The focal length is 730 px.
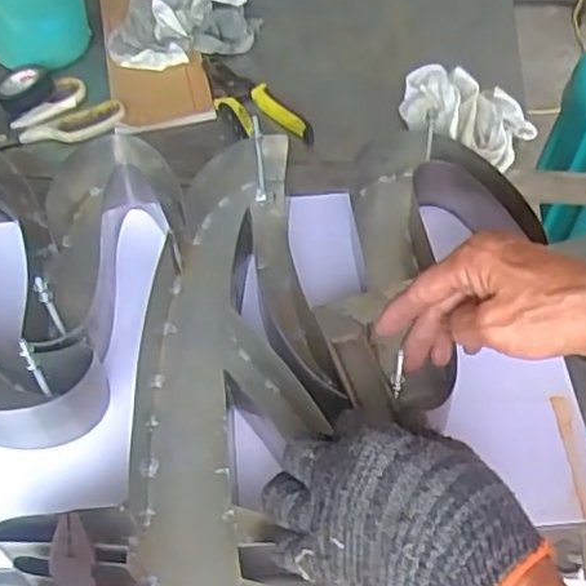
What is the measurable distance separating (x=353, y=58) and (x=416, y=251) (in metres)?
0.31

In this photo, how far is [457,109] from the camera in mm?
644

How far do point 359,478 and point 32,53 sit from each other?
25.40 inches

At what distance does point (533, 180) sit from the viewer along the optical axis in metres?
0.65

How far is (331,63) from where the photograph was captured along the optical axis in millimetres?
813

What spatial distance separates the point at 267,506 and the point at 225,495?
0.363ft

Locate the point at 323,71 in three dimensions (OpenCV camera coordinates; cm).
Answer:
(3.3, -23.7, 80.0)

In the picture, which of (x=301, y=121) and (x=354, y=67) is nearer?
(x=301, y=121)

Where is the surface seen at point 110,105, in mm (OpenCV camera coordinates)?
(-184, -189, 759)

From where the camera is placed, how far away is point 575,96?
0.84m

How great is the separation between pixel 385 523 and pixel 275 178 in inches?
15.87

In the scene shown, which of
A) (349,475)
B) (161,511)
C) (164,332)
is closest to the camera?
(349,475)

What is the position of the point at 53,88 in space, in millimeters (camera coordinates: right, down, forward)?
(-254, -217, 803)

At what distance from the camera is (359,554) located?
34.8 cm

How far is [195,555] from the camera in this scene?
17.99 inches

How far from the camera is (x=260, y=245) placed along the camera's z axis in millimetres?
632

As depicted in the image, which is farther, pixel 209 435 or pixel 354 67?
pixel 354 67

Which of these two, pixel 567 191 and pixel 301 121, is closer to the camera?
pixel 567 191

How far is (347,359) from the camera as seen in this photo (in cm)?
47.7

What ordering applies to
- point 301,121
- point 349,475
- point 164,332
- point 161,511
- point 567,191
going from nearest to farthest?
point 349,475 → point 161,511 → point 164,332 → point 567,191 → point 301,121

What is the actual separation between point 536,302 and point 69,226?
17.11 inches

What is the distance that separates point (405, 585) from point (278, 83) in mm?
566

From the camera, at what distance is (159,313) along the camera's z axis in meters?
0.58
